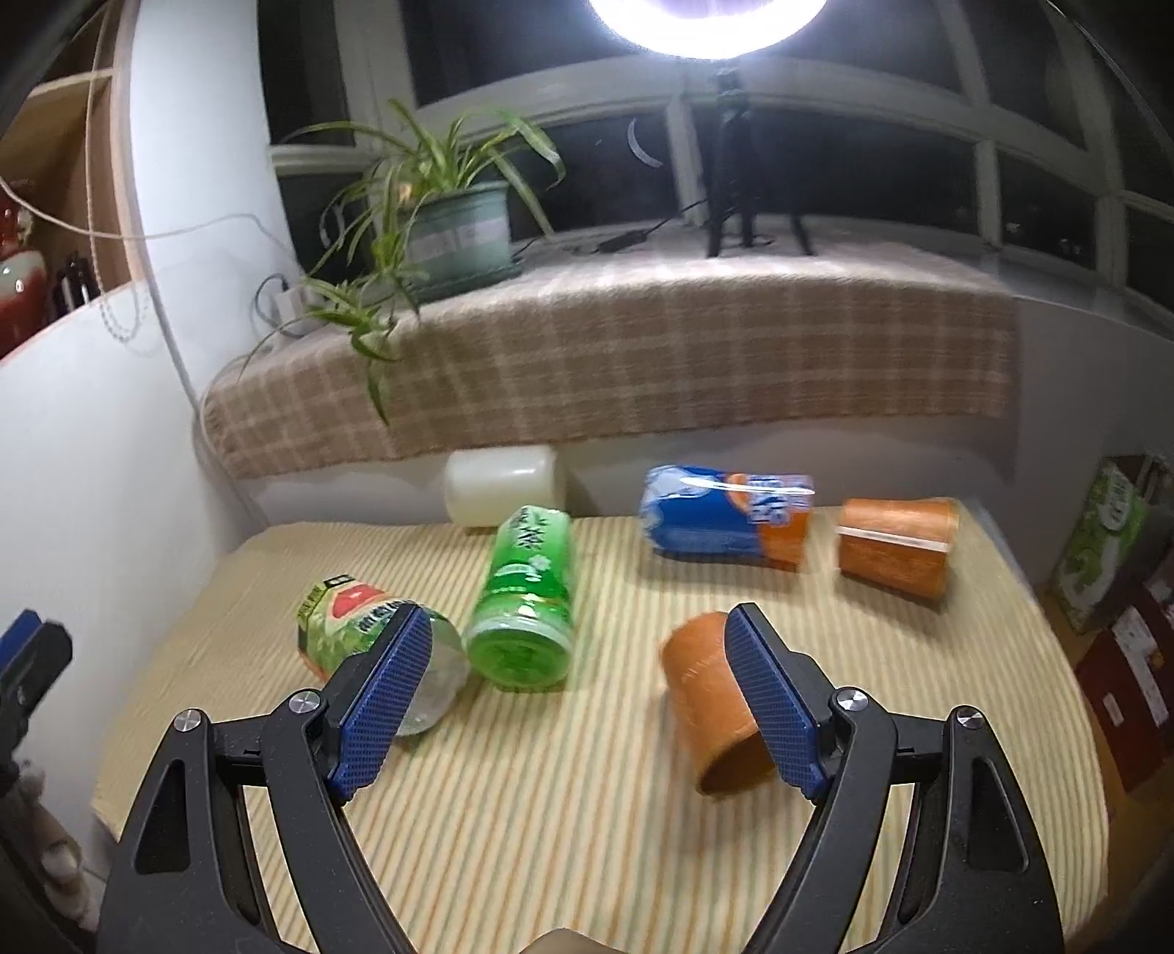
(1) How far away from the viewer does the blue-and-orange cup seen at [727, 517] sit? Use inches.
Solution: 11.8 in
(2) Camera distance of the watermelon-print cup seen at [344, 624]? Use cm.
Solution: 22.7 cm
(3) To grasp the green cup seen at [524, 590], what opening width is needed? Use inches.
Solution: 2.3 in
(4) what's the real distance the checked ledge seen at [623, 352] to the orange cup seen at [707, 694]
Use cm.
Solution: 25.9 cm
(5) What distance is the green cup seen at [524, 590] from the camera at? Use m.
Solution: 0.259 m
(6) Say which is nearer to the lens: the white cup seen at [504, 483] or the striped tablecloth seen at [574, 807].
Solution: the striped tablecloth
